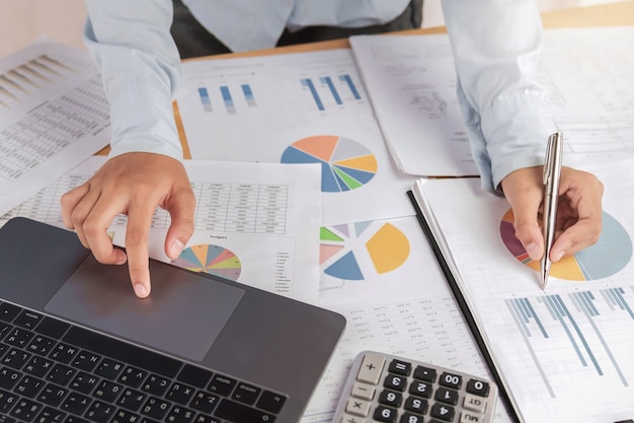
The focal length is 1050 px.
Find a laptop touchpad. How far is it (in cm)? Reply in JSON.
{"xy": [154, 315], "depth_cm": 76.5}
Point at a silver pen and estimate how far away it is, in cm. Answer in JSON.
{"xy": [550, 199], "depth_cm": 82.5}
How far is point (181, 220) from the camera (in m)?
0.817
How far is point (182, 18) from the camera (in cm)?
113.7
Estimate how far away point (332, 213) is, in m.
0.871
